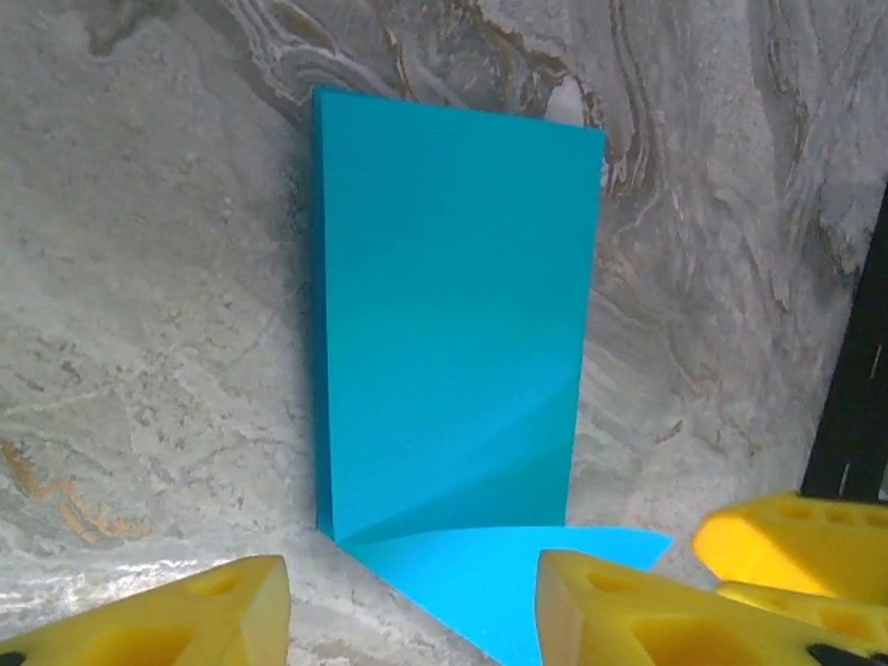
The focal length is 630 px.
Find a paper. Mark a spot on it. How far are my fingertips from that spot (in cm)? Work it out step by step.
Where the fingertips would meet: pixel (408, 586), depth ~ 9.3 cm
Paper: pixel (453, 213), depth ~ 15.3 cm
Ahead = object depth - fingertip depth = 15.3 - 9.3 = 6.0 cm
Right of the fingertips ~ 1.2 cm
Down from the fingertips ~ -6.8 cm
Straight-line distance = sqrt(ahead**2 + right**2 + down**2) = sqrt(6.0**2 + 1.2**2 + (-6.8)**2) = 9.1 cm
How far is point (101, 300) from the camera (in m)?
0.112
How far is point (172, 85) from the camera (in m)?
0.115
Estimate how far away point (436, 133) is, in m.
0.146
